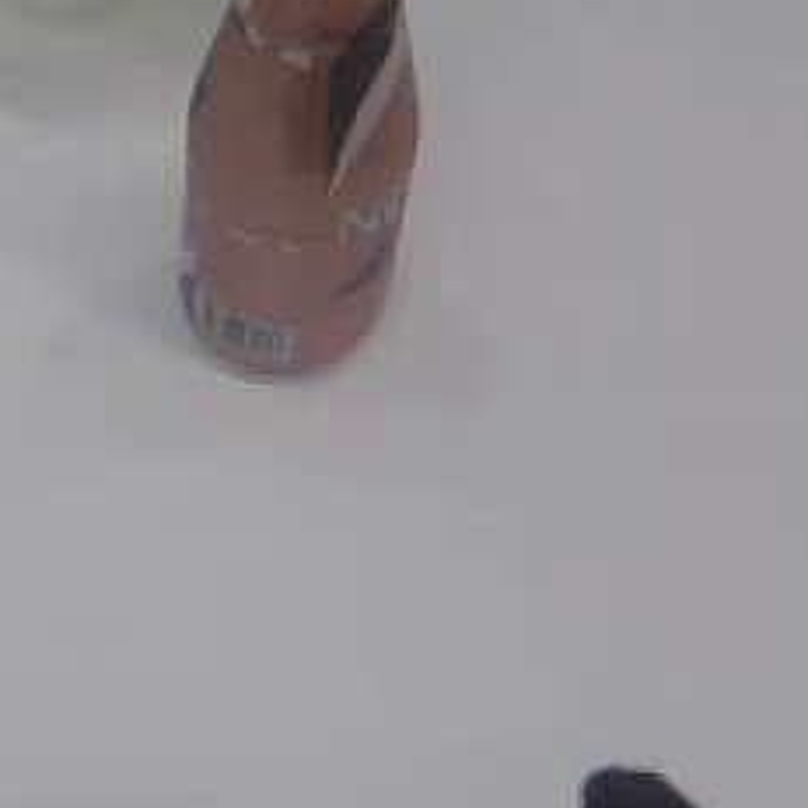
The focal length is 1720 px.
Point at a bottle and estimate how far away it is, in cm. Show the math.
Position in the image: (306, 99)
Endpoints: (211, 55), (410, 65)
Apparent span = √((410 - 211)² + (65 - 55)²) = 199 px
Physical span ≈ 4.5 cm
Distance = focal length · physical span / apparent span = 1720 · 4.5 / 199 = 38.9 cm
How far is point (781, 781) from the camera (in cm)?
39.8
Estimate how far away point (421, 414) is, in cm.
45.0
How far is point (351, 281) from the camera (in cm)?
42.2
